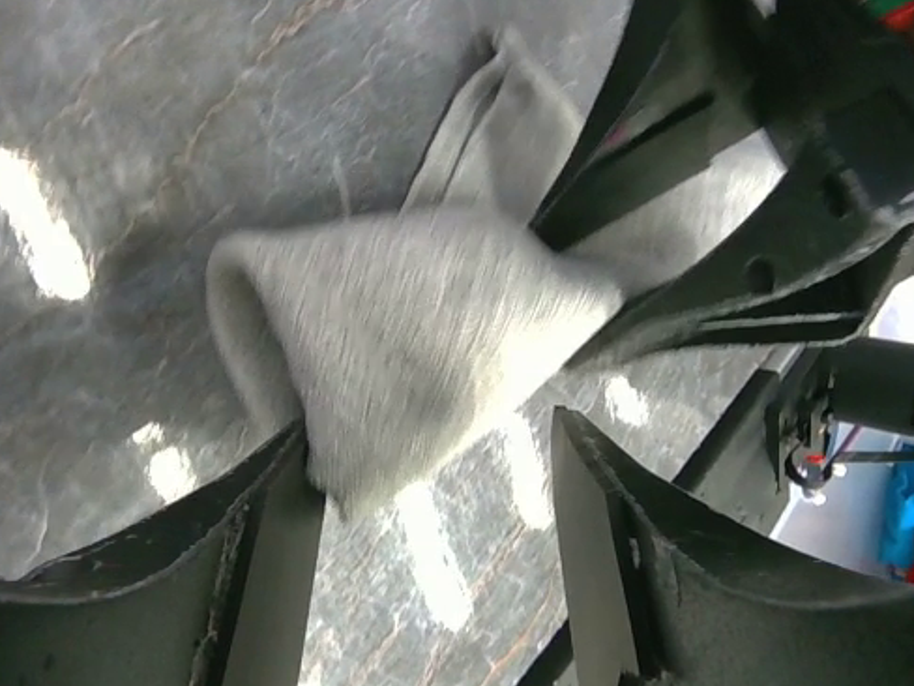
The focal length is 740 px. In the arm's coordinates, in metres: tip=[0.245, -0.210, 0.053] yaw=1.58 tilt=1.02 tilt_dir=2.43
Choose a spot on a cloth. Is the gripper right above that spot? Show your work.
Cloth: pixel (396, 330)
Going straight down, the gripper lands at: (422, 425)
Gap right in the image ≈ 0.001 m
Gap up in the image ≈ 0.019 m
Image right, in the arm's axes = (cos(yaw), sin(yaw)) = (cos(1.58), sin(1.58)) = (-0.009, 1.000)
Image up, in the arm's axes = (-sin(yaw), cos(yaw)) = (-1.000, -0.009)
Move = gap right × image right + gap up × image up = 0.001 × (-0.009, 1.000) + 0.019 × (-1.000, -0.009) = (-0.019, 0.001) m
Target = tip + move = (0.245, -0.210) + (-0.019, 0.001) = (0.226, -0.209) m
Distance to move = √((-0.019)² + 0.001²) = 0.019 m
Lined up (within 0.02 m)? 0.019 < 0.02, so yes
